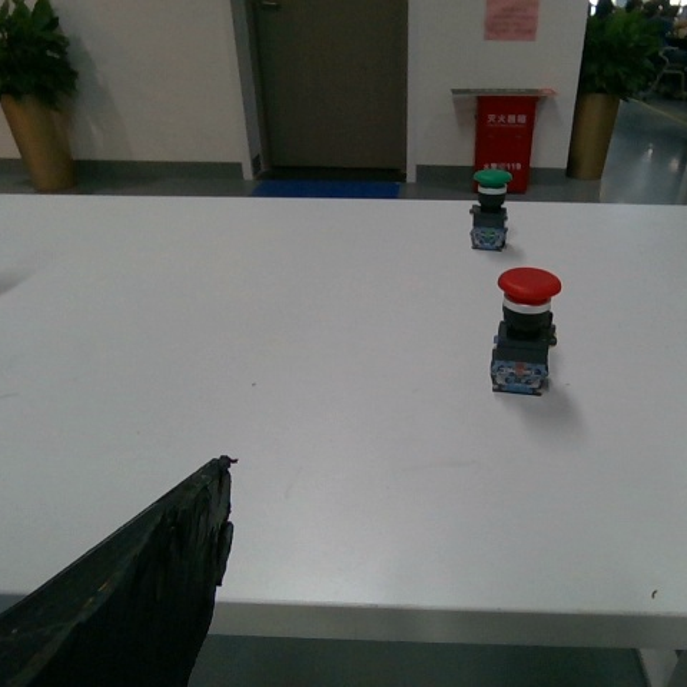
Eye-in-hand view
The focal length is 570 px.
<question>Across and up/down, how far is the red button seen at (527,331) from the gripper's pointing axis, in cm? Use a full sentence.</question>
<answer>Aligning the claw with the red button seen at (527,331) in the gripper's own frame takes 6.1 centimetres right and 9.3 centimetres down.</answer>
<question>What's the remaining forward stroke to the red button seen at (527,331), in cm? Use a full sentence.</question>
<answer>Depth-wise, along the approach, the red button seen at (527,331) lies in front of the fingers by 22.8 centimetres.</answer>
